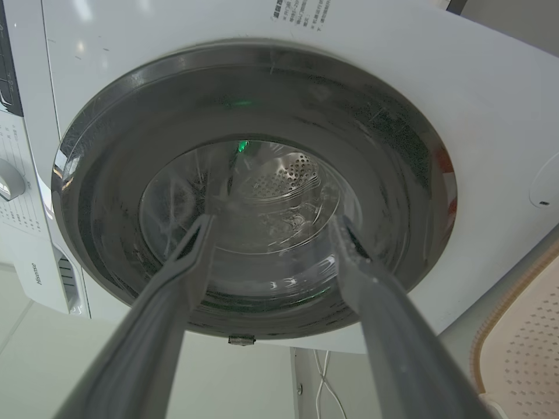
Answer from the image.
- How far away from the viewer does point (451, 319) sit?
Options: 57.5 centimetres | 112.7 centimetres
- 57.5 centimetres
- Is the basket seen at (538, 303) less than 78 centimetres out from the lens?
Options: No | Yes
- Yes
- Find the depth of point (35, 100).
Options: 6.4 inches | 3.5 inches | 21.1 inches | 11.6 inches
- 11.6 inches
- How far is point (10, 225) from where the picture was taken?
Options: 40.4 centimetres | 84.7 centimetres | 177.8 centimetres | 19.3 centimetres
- 40.4 centimetres
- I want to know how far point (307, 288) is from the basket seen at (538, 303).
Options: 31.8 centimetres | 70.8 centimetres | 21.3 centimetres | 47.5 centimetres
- 31.8 centimetres
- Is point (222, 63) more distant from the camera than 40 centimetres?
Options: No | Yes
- No
